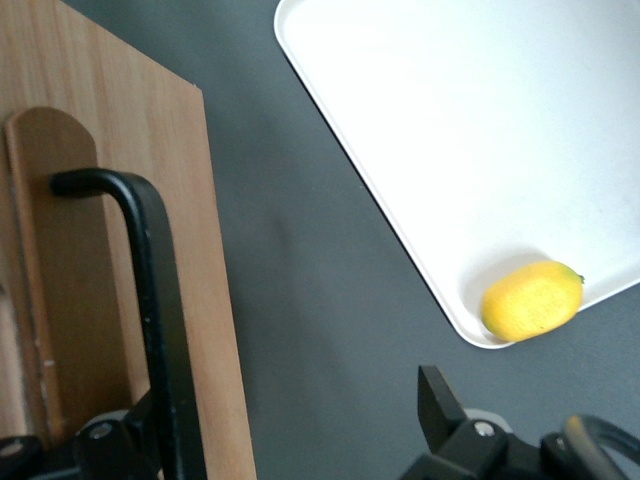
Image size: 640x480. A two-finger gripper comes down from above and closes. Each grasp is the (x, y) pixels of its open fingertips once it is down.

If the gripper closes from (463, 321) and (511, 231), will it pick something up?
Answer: No

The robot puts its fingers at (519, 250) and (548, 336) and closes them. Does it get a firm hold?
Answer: Yes

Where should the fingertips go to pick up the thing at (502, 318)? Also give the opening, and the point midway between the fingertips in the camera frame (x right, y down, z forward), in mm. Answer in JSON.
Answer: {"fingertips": [[505, 343], [558, 252]], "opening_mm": 89, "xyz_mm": [176, 50, 327]}

